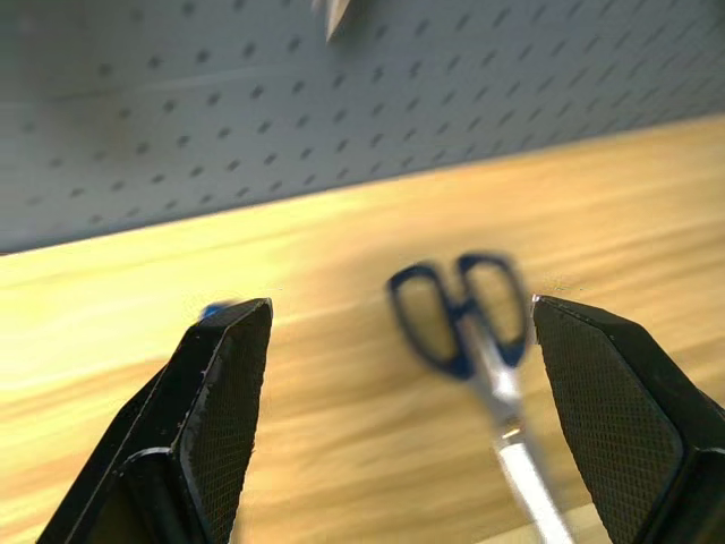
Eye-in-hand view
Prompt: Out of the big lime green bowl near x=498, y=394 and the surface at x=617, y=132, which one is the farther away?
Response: I can't tell, because I don't see any big lime green bowl.

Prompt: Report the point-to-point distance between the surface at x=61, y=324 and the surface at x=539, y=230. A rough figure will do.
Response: Roughly 32 centimetres

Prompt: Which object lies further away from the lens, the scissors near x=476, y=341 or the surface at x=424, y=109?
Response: The surface at x=424, y=109

